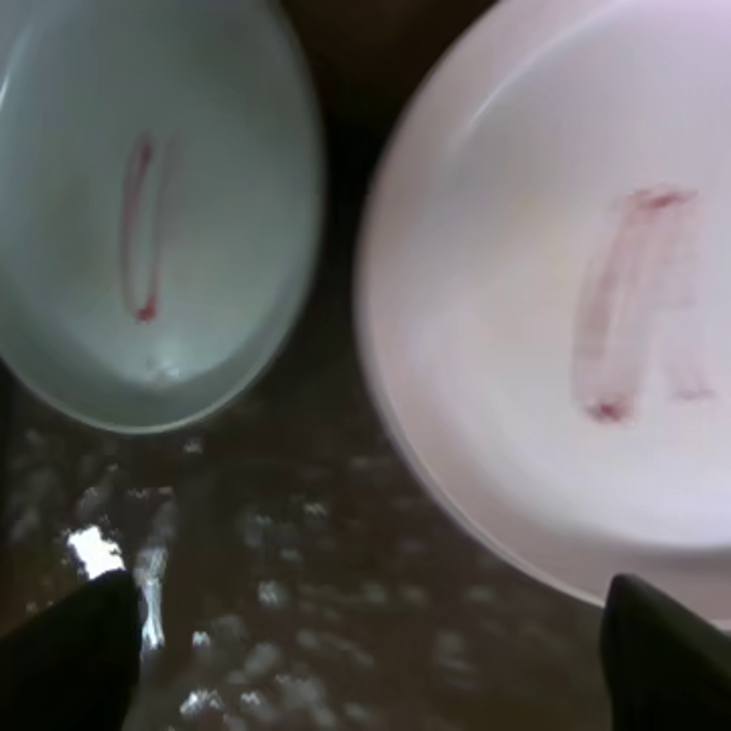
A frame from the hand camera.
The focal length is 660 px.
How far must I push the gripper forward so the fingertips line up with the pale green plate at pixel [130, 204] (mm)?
199 millimeters

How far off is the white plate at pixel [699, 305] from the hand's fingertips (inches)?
5.6 inches

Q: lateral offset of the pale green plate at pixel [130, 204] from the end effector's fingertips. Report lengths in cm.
left 9.8 centimeters

